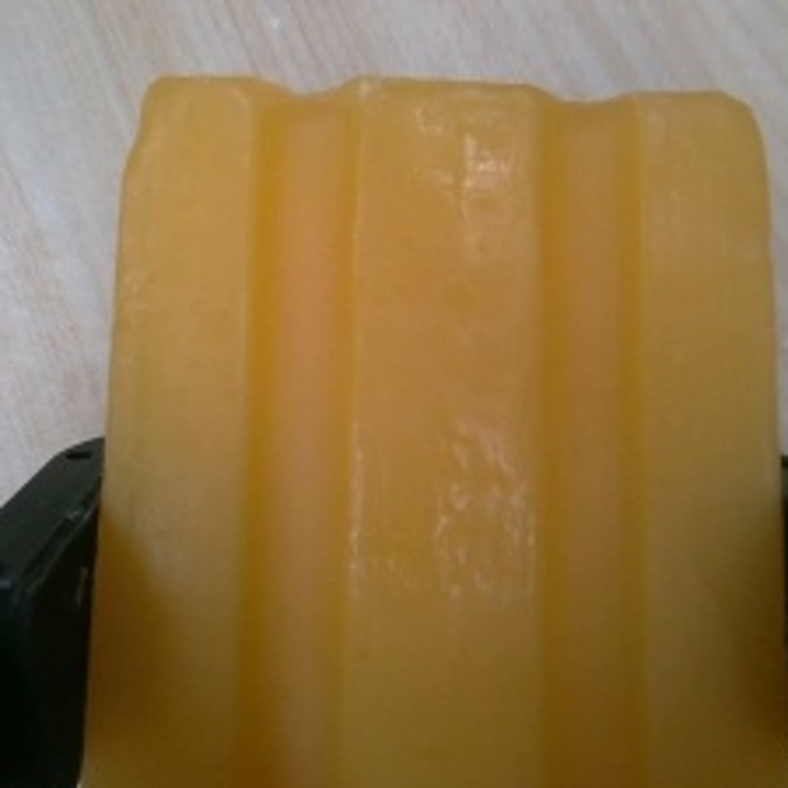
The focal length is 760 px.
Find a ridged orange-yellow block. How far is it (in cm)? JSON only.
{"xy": [439, 576], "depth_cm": 7.2}
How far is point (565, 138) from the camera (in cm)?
8.1
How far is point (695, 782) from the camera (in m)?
0.07
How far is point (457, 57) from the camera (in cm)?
12.0
